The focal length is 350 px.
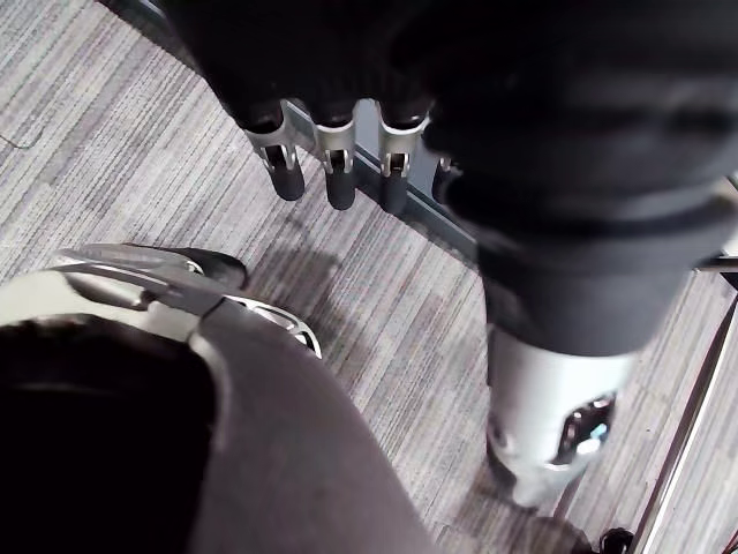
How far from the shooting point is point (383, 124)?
0.450ft

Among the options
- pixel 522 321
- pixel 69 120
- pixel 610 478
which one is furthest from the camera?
pixel 610 478

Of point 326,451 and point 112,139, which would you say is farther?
point 112,139

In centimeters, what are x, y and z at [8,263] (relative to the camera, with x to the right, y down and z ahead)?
(-50.7, -3.2, 47.3)

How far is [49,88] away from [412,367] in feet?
2.24

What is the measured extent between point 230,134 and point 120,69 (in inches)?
6.59

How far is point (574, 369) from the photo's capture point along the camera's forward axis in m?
0.08

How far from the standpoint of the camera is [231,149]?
54.1 cm

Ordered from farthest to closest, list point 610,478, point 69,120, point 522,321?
1. point 610,478
2. point 69,120
3. point 522,321

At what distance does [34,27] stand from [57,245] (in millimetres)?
307

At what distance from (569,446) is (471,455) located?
63.2cm

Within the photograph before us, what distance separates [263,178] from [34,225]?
1.034 feet

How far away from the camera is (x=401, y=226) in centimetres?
60.8

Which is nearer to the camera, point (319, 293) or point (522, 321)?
point (522, 321)

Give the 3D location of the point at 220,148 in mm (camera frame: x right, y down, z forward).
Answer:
(-243, -213, 538)

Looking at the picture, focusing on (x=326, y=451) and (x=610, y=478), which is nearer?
(x=326, y=451)

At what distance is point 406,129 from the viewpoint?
135 mm

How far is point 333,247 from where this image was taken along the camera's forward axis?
1.907 feet

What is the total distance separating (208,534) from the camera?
0.221 feet

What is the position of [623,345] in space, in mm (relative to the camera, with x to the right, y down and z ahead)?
(50, 12, 72)

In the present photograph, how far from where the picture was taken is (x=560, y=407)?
8.4 centimetres

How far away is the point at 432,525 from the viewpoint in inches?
24.92

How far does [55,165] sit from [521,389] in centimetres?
65.9
